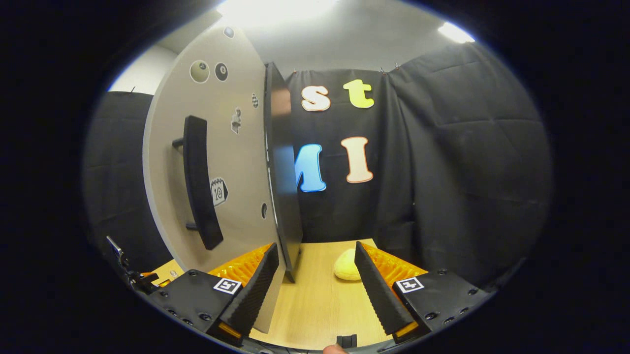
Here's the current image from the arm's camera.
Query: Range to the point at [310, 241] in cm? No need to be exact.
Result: around 92 cm
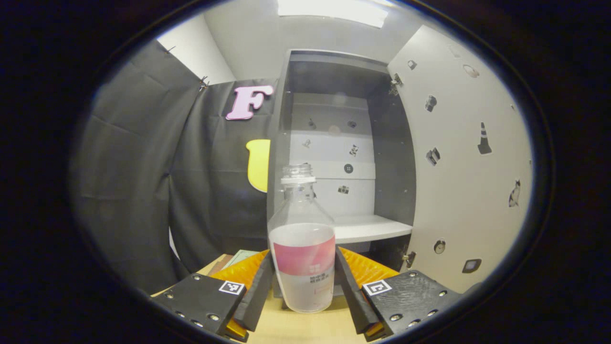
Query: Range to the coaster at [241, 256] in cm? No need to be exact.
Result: around 53 cm
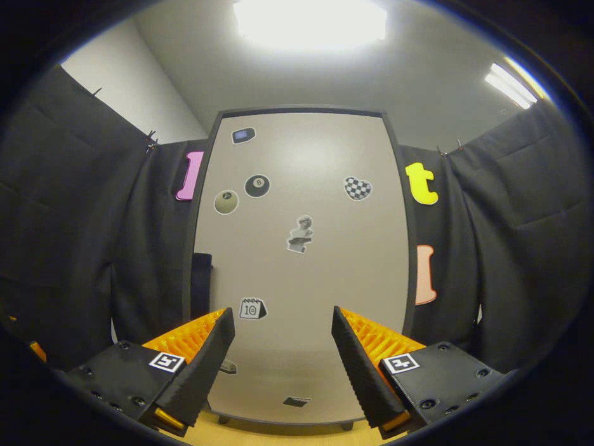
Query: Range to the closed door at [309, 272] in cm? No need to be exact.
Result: around 29 cm
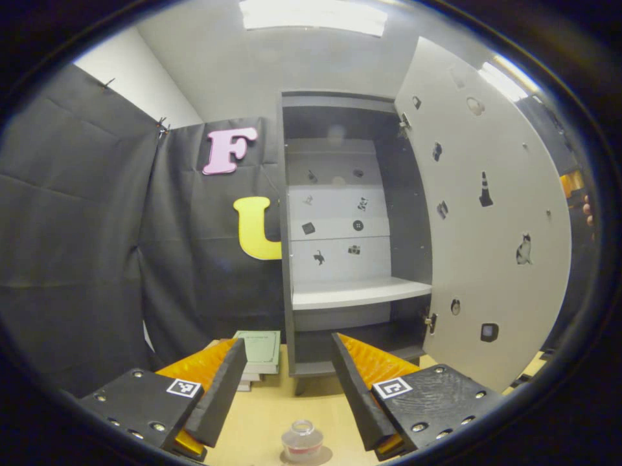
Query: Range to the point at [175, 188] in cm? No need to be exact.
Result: around 91 cm
